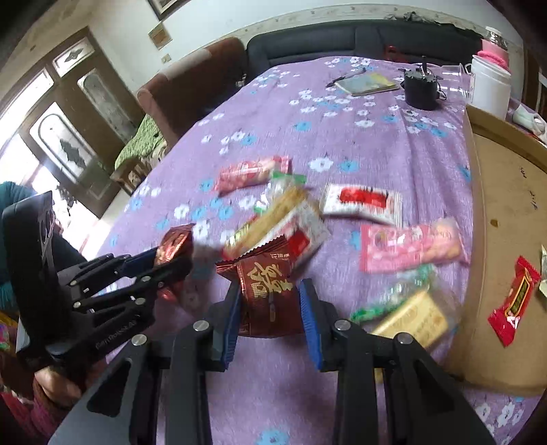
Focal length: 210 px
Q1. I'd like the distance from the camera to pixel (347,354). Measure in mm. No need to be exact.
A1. About 61 mm

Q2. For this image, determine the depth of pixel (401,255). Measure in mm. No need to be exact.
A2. About 134 mm

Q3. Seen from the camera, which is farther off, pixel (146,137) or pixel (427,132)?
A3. Pixel (146,137)

